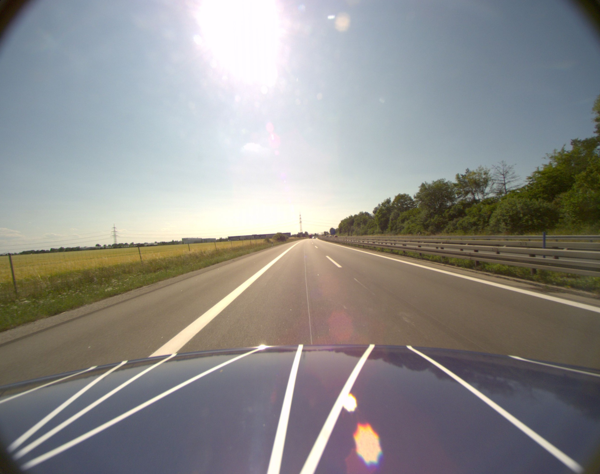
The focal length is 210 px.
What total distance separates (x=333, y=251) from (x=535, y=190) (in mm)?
26886

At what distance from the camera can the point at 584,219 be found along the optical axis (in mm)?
19118

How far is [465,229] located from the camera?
32.5 m

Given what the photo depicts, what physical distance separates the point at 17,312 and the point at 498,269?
14.1 meters

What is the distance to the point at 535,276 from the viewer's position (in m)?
6.44

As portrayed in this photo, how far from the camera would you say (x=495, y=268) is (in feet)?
23.2

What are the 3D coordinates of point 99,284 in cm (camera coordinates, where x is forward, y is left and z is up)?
(867, 828, -184)

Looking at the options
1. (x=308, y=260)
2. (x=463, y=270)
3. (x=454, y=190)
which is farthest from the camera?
(x=454, y=190)

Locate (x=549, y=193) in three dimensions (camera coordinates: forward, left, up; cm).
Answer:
(2459, -2897, 538)

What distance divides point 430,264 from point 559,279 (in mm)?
5552

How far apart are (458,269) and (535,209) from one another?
23.8m

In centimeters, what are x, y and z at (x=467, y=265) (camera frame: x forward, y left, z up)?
(860, -677, -106)

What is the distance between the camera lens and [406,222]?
53399 millimetres

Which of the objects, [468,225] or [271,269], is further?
[468,225]

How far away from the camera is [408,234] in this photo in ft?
164

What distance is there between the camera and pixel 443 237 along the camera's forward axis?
3018 centimetres

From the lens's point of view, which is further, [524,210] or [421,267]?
[524,210]

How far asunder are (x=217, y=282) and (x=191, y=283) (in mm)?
1007

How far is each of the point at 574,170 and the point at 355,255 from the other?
26442mm

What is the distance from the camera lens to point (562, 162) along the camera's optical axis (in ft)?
82.2

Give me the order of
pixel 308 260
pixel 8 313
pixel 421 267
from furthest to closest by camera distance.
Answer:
1. pixel 308 260
2. pixel 421 267
3. pixel 8 313

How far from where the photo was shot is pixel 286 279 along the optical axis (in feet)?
27.0
